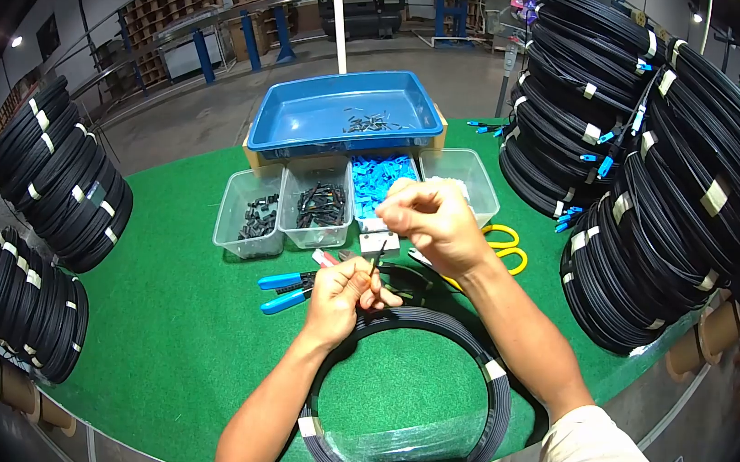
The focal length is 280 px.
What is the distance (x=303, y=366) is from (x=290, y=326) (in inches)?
4.90

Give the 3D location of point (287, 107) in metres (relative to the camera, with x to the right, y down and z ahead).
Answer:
(-0.198, -0.292, 0.604)

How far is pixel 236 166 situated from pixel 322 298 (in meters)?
0.52

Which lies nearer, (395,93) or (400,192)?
(400,192)

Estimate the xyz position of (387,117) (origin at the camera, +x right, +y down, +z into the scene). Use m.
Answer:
(0.036, -0.235, 0.548)

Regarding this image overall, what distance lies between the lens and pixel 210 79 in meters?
3.19

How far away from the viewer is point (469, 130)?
66.6 cm

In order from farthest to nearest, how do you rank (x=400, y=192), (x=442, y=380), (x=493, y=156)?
(x=493, y=156) → (x=442, y=380) → (x=400, y=192)

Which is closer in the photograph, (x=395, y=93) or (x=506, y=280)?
(x=506, y=280)

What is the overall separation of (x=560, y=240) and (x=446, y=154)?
12.05 inches

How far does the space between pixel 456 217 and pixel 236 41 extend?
5.03 metres

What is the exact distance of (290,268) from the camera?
0.45 metres

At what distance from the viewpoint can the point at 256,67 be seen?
3167mm

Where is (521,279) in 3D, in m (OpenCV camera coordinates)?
(0.256, 0.084, 0.422)

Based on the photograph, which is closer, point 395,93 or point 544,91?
point 544,91

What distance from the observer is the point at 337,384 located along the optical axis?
33.9cm

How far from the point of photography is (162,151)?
71.49 inches

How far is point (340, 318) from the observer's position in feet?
0.92

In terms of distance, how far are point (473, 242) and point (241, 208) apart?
1.493 feet

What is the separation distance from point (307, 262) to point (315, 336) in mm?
193

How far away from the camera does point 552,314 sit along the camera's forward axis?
372mm

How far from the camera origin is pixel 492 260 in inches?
10.06

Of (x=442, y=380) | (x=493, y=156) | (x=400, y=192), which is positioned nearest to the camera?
(x=400, y=192)
